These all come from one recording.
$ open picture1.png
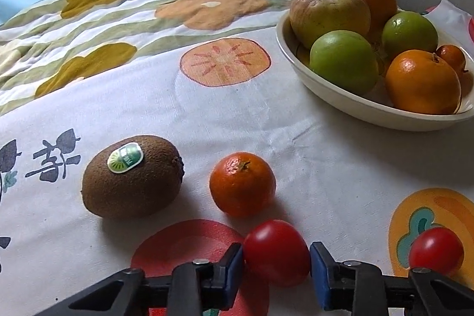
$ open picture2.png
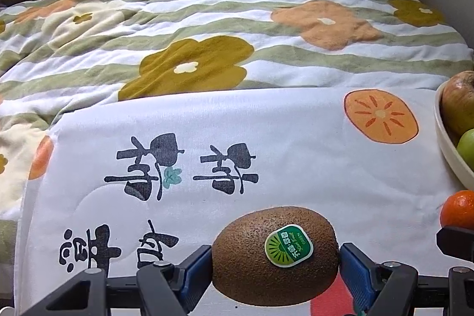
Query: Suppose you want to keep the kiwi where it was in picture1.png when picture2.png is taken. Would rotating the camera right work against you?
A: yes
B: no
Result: B
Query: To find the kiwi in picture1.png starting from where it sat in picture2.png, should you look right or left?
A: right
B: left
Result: B
